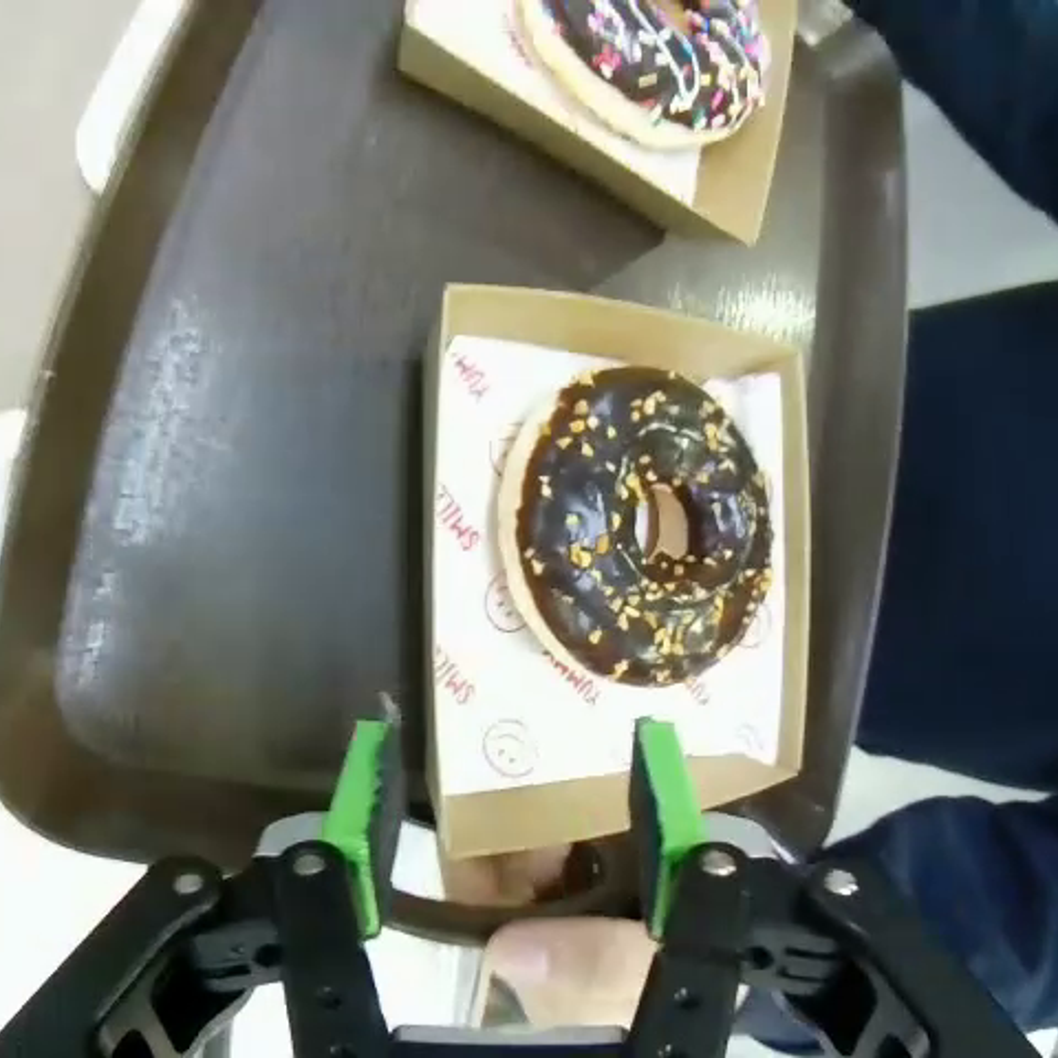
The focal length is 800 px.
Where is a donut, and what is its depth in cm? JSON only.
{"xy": [633, 435], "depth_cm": 22.4}
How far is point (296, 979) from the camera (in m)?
0.08
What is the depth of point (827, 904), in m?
0.09
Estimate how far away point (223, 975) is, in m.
0.09
